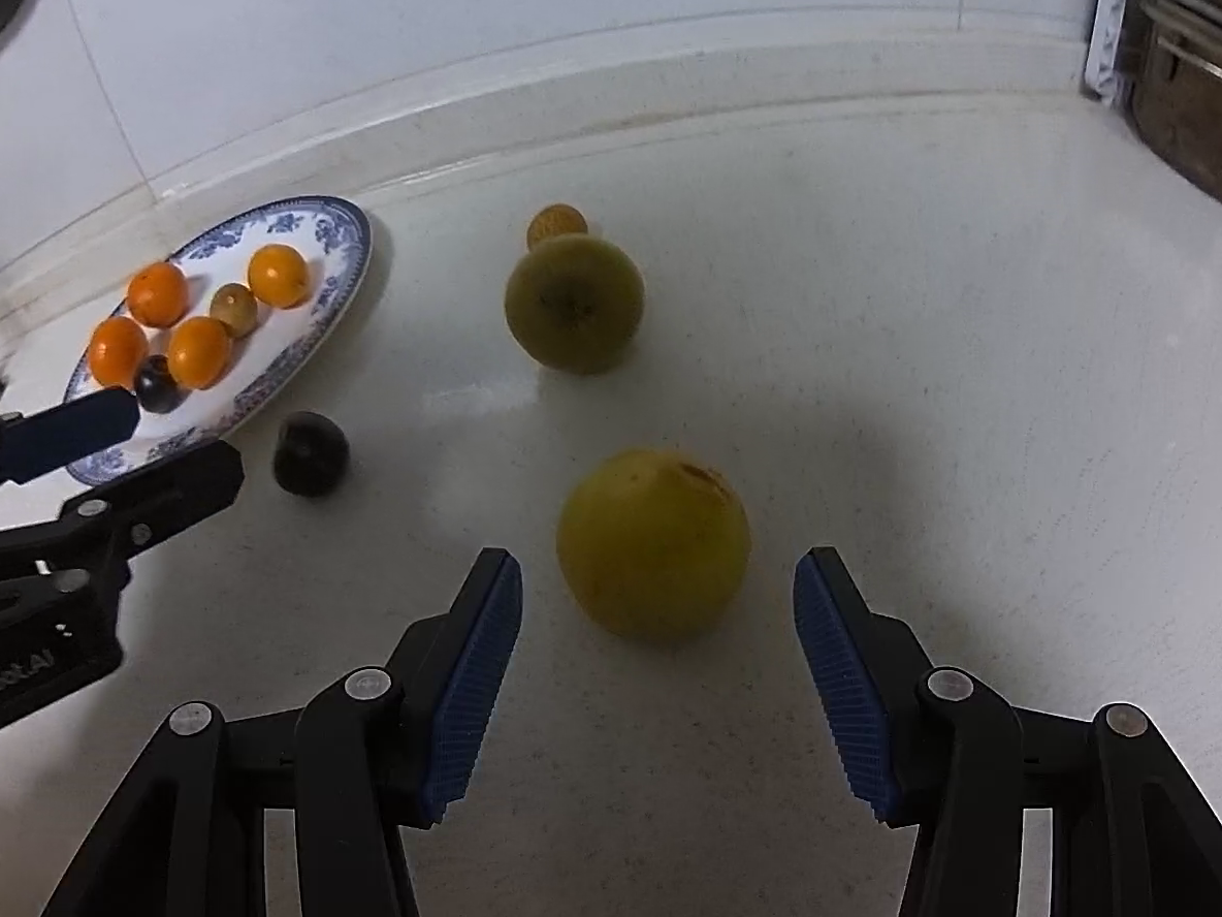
1. For a narrow frame that holds only half the photo, right or left, which half should go in so the part of the blue-and-white plate at (329, 231) is included?
left
2. If you listed the objects in the order a Hebrew reader scans a line, which comes last, the green fruit at (650, 535) or the dark fruit at (313, 451)?
the dark fruit
3. If you swept your gaze across the photo from one side edge to the other, which edge, left or right, should you start from to reach the dark fruit at (313, 451) as early as possible?
left
